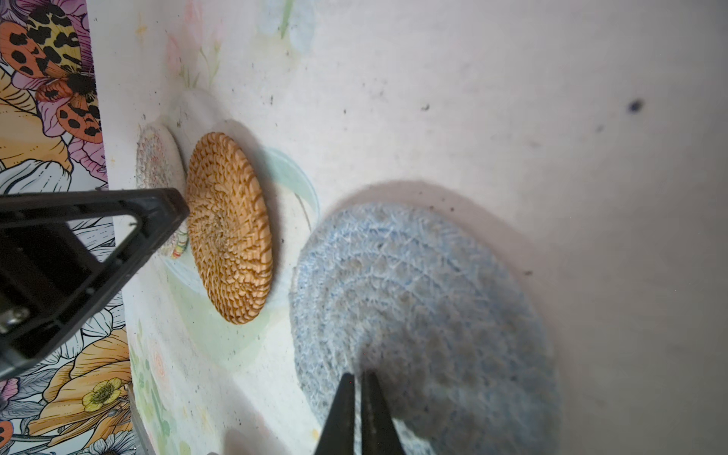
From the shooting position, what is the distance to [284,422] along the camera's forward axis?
153 millimetres

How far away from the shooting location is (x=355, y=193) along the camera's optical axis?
9.6cm

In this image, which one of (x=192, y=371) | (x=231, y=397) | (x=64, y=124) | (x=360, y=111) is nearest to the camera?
(x=360, y=111)

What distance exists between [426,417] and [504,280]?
4.8 cm

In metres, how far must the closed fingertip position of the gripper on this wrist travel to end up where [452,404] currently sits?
0.035

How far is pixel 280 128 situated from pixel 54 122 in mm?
466

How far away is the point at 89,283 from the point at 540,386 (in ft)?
0.564

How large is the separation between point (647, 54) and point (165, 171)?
254mm

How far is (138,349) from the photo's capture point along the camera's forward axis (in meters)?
0.405

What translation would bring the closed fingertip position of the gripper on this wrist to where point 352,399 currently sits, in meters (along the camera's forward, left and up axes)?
(-0.016, 0.000, 0.005)

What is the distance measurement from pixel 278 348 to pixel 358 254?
8.8 centimetres

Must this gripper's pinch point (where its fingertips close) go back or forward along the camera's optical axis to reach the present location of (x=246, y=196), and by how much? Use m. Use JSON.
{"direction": "forward", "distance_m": 0.030}

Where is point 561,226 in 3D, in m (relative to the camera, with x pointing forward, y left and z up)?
(0.060, -0.048, 0.003)

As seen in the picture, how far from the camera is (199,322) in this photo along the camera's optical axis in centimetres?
21.7

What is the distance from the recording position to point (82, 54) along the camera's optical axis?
356mm

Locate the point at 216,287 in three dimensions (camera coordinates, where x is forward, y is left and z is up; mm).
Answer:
(171, 94, -29)

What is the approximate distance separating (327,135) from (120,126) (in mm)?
323

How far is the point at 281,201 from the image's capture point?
12.5 centimetres

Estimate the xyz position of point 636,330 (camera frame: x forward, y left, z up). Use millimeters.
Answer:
(55, -60, -18)

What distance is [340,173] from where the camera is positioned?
9.9 centimetres

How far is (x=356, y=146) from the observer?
93 mm

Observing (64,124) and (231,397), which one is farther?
(64,124)

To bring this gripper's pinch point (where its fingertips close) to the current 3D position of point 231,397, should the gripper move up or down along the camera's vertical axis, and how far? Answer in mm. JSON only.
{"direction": "down", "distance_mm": 63}

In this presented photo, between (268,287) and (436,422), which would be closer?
(436,422)

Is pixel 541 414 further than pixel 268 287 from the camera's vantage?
No

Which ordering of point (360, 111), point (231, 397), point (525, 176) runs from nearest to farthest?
point (525, 176) < point (360, 111) < point (231, 397)

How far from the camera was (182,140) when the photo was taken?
18.7cm
